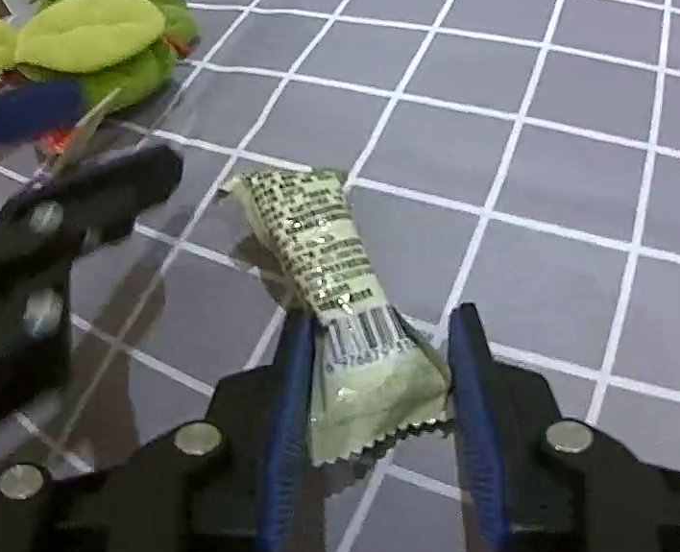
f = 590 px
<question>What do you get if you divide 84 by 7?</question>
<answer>12</answer>
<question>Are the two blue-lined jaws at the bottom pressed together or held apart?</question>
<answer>They are held apart, with the packet between them.</answer>
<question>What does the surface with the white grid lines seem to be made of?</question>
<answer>It looks like fabric, probably a tablecloth.</answer>
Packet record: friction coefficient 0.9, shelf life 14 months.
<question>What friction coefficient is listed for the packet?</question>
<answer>0.9</answer>
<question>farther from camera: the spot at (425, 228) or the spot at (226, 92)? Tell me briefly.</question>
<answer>The spot at (226, 92) is the farther one.</answer>
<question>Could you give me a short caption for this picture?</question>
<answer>Gripper reaching for a small wrapped packet</answer>
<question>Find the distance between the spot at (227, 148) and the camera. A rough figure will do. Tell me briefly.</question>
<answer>Roughly 0.18 m from the viewpoint.</answer>
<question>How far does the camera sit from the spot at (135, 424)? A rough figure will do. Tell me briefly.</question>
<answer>0.14 m, roughly.</answer>
